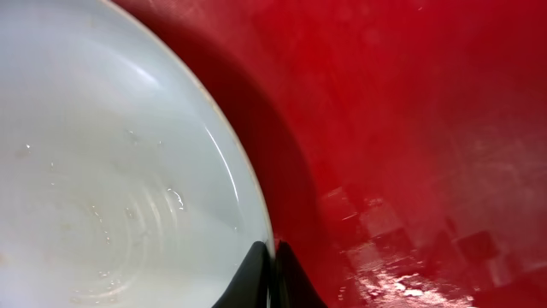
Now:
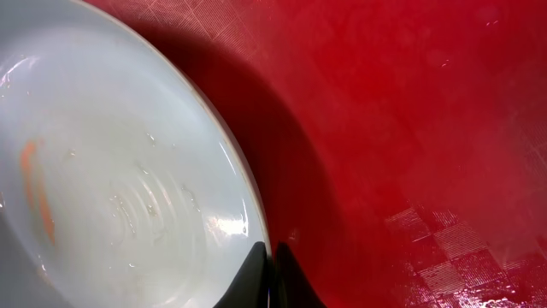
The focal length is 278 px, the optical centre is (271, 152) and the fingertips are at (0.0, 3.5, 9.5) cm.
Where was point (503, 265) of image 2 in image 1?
[417, 243]
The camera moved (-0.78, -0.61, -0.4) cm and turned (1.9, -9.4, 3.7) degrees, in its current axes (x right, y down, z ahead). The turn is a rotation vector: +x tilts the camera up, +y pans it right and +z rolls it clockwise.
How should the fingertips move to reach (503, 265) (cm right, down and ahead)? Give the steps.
Same point in image 1: (417, 243)
Lens distortion: small
Corrected for the turn = (417, 243) rotated by (-1.9, 9.4, -3.7) degrees = (491, 252)
Disparity in y = 252 - 265 = -13 px
Pixels from centre = 252 - 152 = 100 px
Depth = (focal length * move down - pixels from centre * move ahead) / disparity = (278 * (-0.61) - 100 * (-0.4)) / (-13) = (-169.58 - (-40)) / (-13) = -129.58 / (-13) = 10.0 cm
Right of the camera ≈ 8.5 cm
Down from the camera ≈ 4.1 cm
From the fingertips = (right, down, depth) - fingertips = (8.5, 4.1, 10.0) - (0.0, 3.5, 9.5) = (8.5, 0.6, 0.5) cm
Between the fingers? no
